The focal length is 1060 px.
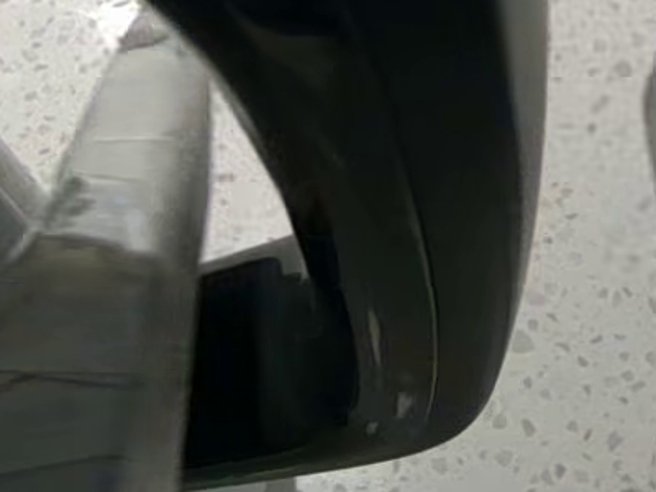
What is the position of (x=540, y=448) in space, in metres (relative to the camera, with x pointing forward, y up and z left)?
(0.211, -0.039, -0.041)

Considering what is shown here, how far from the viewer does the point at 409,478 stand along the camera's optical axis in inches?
8.29

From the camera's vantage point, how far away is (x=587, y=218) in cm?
22.6

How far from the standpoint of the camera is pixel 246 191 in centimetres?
23.7

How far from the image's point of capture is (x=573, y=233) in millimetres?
226

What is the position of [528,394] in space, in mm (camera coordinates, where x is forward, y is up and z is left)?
(215, -29, -40)

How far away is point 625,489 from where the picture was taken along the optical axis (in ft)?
0.682

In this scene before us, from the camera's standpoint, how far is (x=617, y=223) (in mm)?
225

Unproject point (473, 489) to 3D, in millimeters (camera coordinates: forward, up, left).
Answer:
(209, -46, -28)

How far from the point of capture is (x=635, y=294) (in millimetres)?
220

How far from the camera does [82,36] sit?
0.257 m

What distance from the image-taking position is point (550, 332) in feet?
0.717
